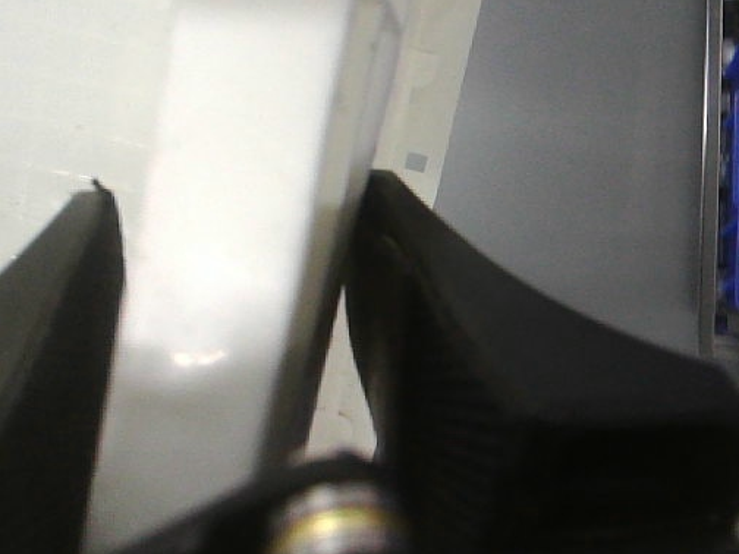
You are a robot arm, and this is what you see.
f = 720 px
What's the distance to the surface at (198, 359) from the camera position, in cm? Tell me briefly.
Relative to the camera, the surface at (198, 359) sits at a depth of 9.4 centimetres.

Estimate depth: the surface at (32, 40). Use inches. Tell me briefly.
The surface at (32, 40) appears at a camera distance of 12.1 inches.

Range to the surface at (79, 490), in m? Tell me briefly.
From the lens, the surface at (79, 490) is about 0.096 metres away.

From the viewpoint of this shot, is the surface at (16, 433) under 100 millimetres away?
Yes.

